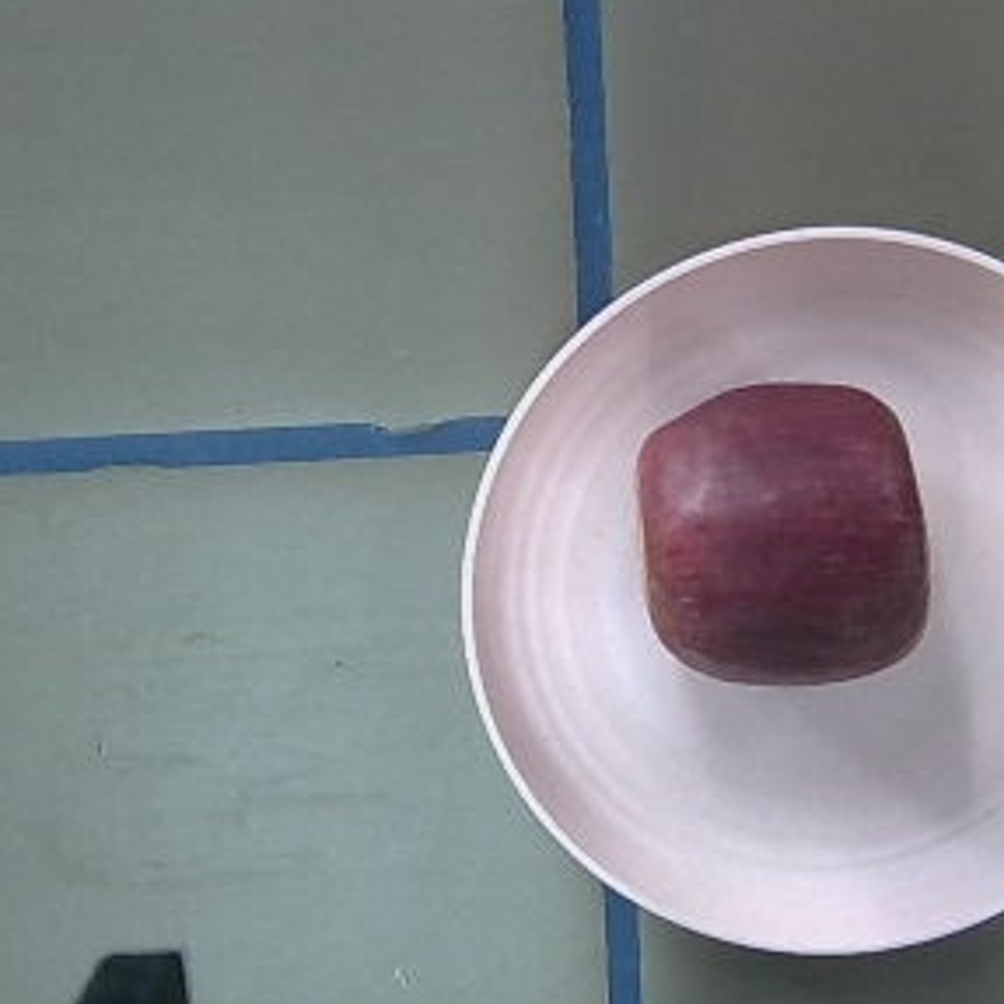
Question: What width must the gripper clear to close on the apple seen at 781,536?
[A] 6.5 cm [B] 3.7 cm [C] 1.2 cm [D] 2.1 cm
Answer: A

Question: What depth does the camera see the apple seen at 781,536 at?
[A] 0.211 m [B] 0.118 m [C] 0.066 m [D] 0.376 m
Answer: D

